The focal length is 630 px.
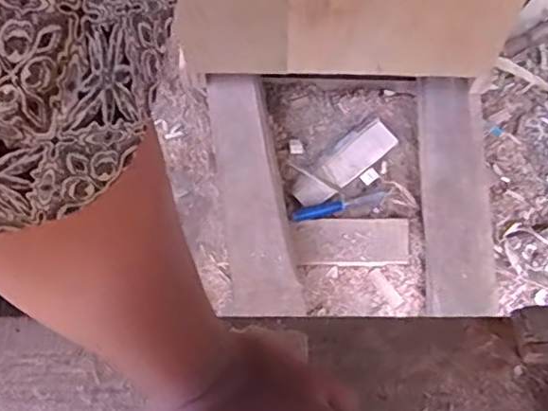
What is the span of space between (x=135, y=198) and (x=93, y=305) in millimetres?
68

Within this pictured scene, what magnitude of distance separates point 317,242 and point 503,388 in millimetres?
813

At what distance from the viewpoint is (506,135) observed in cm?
143.5

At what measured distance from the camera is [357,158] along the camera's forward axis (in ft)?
4.479

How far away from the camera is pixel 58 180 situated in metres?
0.187

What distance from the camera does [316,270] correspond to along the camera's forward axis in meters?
1.242

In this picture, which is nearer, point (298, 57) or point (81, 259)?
point (81, 259)

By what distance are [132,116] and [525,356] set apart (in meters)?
0.370

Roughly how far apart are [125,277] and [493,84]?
4.563 feet

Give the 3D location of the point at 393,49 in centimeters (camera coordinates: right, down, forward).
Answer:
(23.0, -30.1, 120.7)

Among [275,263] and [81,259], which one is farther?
[275,263]

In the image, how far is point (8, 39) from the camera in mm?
151

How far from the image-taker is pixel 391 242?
1262 mm

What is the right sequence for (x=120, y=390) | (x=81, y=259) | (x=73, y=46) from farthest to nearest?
(x=120, y=390)
(x=81, y=259)
(x=73, y=46)

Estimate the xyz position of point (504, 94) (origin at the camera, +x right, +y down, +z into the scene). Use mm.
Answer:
(553, -266, 1495)

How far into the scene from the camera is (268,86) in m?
1.433

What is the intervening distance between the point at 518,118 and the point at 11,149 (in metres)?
1.470

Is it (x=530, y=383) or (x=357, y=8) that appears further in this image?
(x=357, y=8)

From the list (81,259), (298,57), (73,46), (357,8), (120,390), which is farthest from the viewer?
(298,57)

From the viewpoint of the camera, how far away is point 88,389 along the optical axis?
44.1 centimetres

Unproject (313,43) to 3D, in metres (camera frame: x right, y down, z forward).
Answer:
(0.075, -0.307, 1.181)

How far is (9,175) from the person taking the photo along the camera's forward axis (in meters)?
0.180

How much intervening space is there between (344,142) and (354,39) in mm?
260
